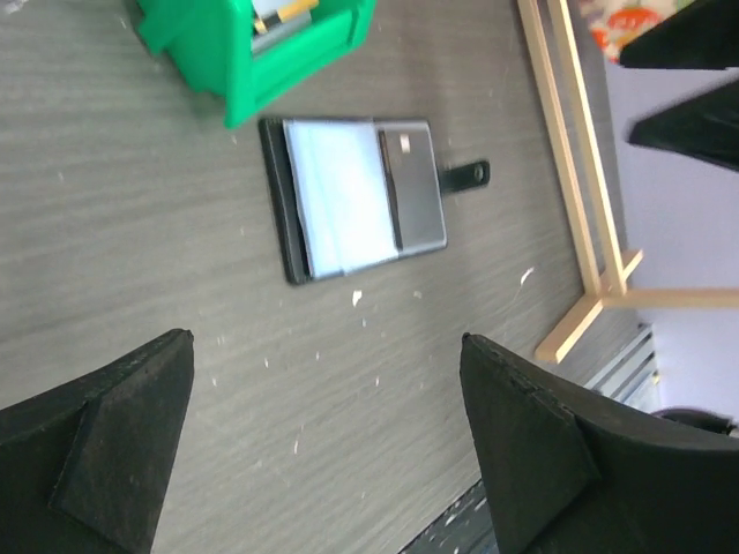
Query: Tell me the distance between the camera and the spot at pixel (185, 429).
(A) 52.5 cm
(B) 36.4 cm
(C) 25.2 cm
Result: (C)
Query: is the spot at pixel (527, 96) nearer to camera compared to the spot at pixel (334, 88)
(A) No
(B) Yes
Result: (A)
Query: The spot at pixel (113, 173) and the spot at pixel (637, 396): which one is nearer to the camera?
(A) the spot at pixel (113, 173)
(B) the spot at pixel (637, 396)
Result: (A)
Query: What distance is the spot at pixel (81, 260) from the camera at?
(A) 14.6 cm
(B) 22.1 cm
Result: (B)
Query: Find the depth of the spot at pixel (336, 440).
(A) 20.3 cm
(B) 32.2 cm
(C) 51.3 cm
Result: (B)
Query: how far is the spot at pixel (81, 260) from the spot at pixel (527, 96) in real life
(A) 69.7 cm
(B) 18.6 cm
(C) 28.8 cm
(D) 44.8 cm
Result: (D)
